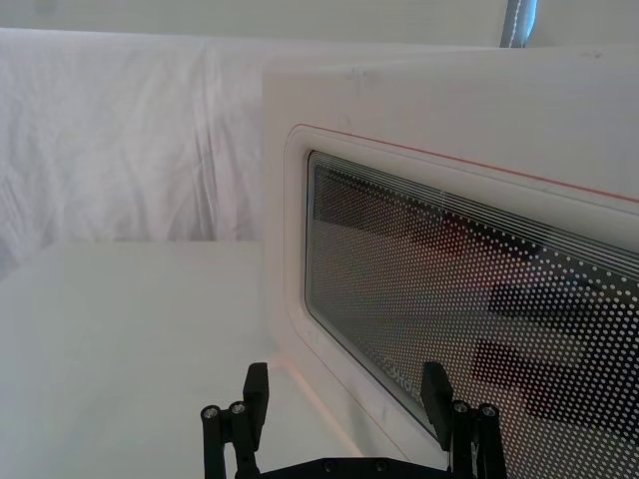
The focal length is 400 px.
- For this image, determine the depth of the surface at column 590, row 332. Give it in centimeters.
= 15.0
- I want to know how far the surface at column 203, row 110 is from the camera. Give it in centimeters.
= 63.2
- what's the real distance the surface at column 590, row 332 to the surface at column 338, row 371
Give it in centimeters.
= 17.2
